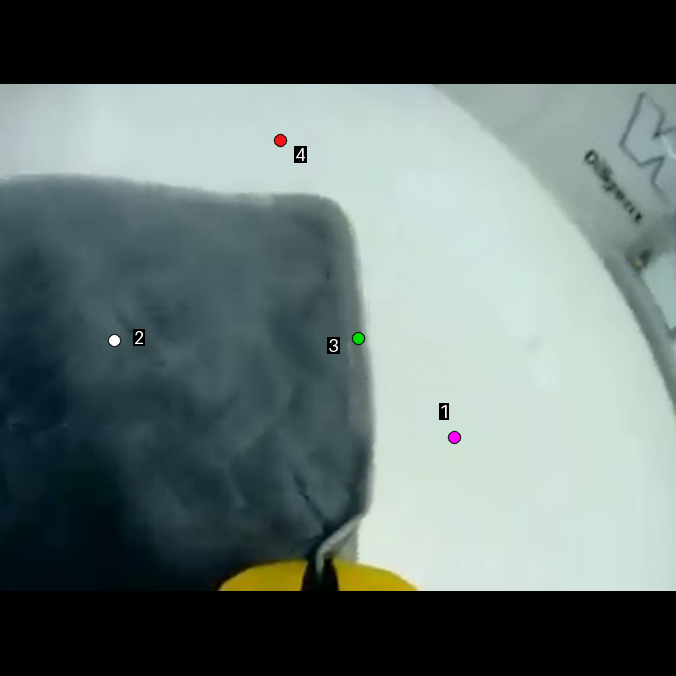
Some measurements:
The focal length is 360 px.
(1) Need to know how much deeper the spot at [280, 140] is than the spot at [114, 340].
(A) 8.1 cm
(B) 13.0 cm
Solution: (B)
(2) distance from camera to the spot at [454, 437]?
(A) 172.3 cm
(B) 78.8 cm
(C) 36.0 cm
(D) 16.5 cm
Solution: (D)
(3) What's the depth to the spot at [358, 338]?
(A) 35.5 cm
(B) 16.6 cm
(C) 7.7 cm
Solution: (B)
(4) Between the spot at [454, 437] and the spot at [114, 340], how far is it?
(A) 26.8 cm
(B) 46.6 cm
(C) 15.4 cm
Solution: (C)
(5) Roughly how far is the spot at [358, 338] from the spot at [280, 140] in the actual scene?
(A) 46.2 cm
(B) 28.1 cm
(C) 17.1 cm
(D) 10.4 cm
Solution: (C)
